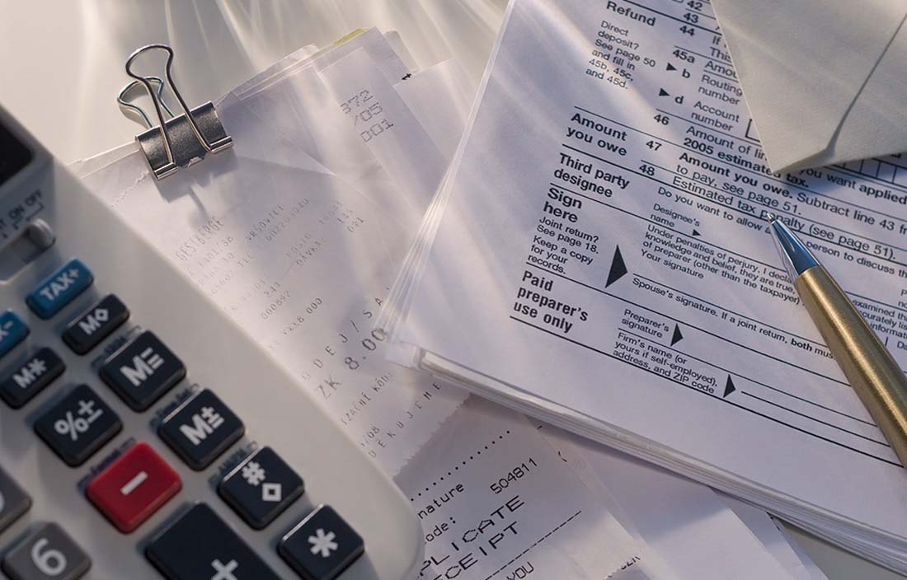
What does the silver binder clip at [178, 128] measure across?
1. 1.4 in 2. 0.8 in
2.
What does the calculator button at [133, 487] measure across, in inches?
0.6 in
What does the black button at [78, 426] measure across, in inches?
0.6 in
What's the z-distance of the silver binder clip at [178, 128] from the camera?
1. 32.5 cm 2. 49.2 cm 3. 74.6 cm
1.
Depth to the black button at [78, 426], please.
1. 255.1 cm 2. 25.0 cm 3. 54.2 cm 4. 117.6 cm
2.
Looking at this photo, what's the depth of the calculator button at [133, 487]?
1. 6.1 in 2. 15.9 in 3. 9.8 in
3.
